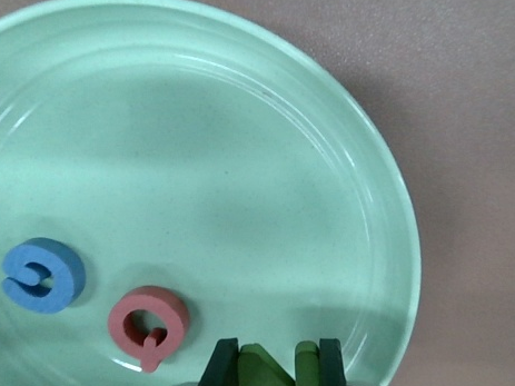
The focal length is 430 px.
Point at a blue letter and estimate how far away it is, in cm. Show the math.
Location: (46, 276)
Opposite edges: (7, 276), (85, 276)
Apparent span = 85 − 7 = 78 px
True span ≈ 3.1 cm
Distance = focal length × true span / apparent span = 430 × 3.1 / 78 = 17.1 cm
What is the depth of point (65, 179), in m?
0.167
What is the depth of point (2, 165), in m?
0.163
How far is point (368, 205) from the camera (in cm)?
16.2
